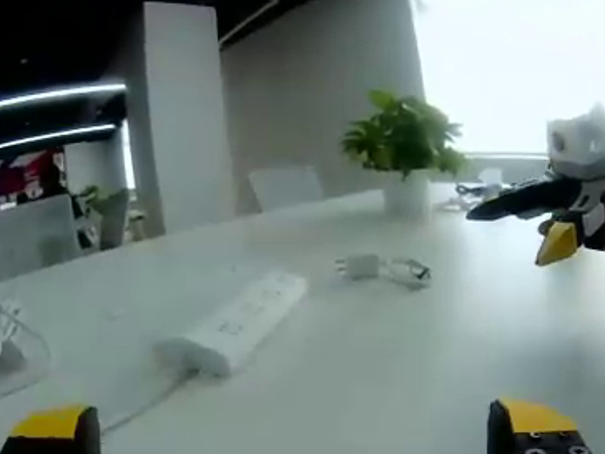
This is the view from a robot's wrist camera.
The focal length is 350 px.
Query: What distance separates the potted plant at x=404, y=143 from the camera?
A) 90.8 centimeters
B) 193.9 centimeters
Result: A)
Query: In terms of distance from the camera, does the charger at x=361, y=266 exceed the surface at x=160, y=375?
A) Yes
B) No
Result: A)
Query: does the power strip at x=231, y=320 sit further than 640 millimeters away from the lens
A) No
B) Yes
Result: A)
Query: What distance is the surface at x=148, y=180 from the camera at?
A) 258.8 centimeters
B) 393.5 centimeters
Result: A)
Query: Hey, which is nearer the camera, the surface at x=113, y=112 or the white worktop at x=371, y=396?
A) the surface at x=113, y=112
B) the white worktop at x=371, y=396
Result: B)
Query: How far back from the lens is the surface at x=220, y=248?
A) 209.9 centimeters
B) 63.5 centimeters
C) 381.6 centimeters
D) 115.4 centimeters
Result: B)
